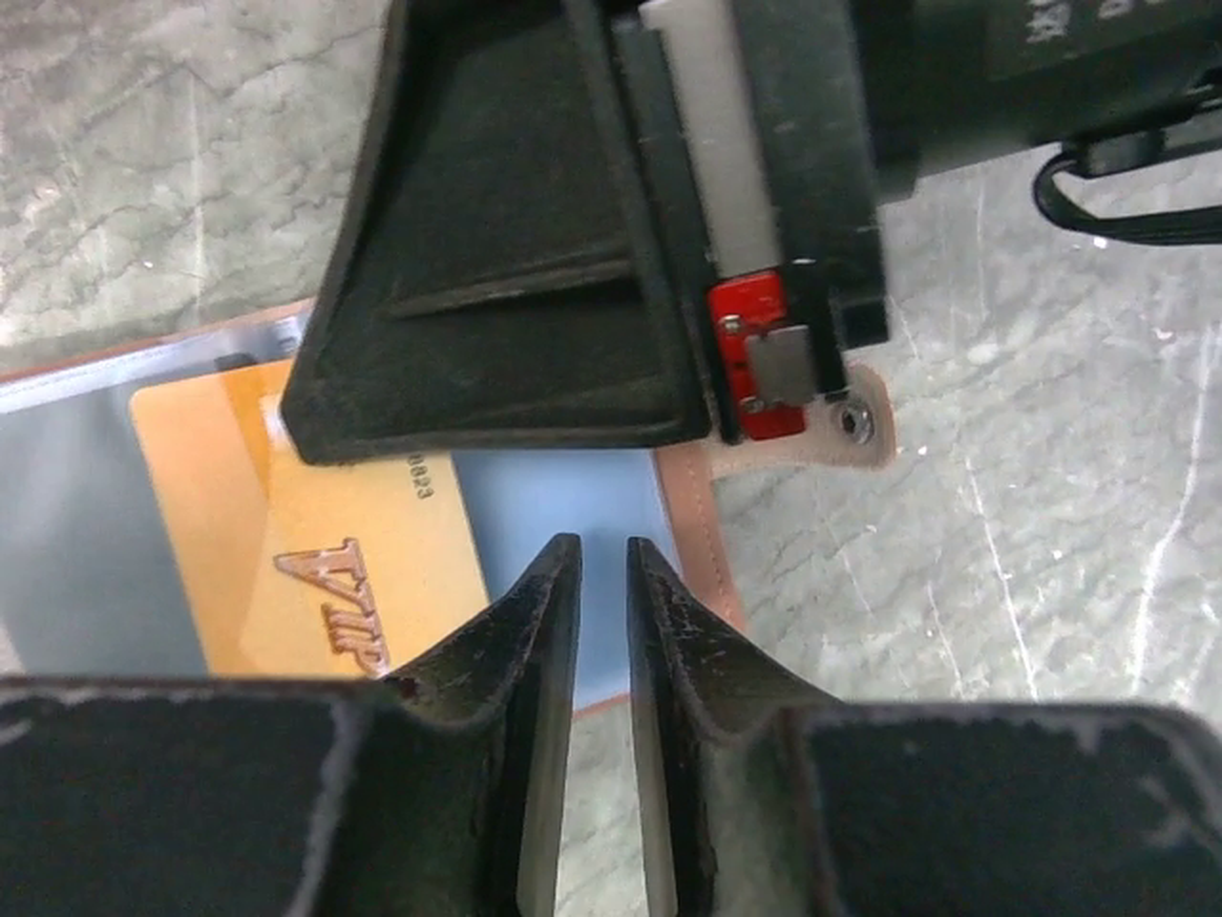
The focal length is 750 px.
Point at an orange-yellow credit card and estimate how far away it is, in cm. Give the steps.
Position in the image: (319, 572)
Endpoints: (177, 558), (453, 474)
Size in pixels = √((453 − 177)² + (558 − 474)²) = 288 px
Real size ≈ 5.4 cm
Distance = focal length × real size / size in pixels = 750 × 5.4 / 288 = 14.1 cm
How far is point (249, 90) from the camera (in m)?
0.146
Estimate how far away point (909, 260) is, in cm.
18.9
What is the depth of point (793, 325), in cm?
8.2
